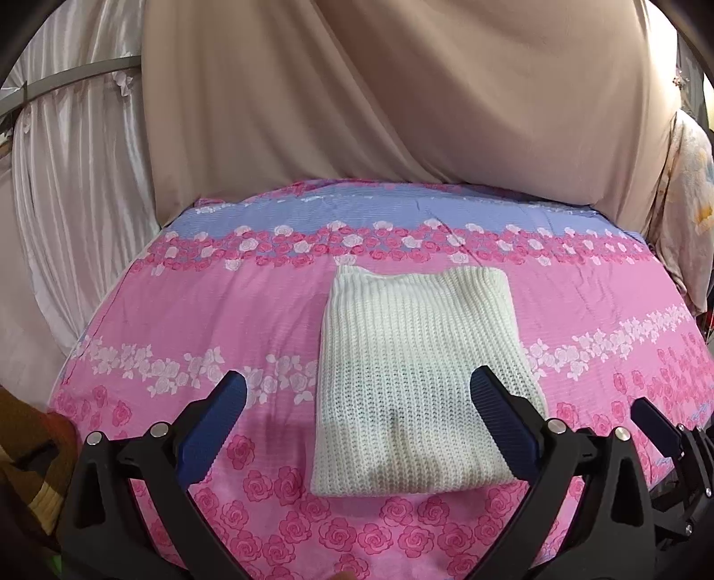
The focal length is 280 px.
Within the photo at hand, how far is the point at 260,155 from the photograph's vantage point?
609 mm

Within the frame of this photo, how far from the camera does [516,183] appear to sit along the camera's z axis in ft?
2.023

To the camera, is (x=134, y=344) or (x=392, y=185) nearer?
(x=134, y=344)

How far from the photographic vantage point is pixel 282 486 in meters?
0.208

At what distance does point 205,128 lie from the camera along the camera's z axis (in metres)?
0.514

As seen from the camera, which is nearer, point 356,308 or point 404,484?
point 404,484

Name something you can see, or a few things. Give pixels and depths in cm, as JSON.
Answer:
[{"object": "white knit sweater", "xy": [420, 384], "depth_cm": 22.6}, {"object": "pink rose bedsheet", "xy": [179, 312], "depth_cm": 36.4}]

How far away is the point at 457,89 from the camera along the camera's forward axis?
0.418 m

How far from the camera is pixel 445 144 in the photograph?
1.880ft

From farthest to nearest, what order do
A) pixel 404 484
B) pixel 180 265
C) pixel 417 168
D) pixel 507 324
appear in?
pixel 417 168 → pixel 180 265 → pixel 507 324 → pixel 404 484

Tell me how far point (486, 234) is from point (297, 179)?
0.494m

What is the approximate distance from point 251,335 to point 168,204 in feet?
1.517

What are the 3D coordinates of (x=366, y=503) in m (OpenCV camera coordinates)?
(0.010, 0.198, 0.201)

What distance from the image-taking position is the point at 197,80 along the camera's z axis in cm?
41.8

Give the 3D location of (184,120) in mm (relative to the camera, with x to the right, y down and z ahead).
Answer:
(-412, -407, 470)

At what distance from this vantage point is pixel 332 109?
1.750 ft

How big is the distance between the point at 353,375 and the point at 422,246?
0.321 metres

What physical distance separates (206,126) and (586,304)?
2.960 ft
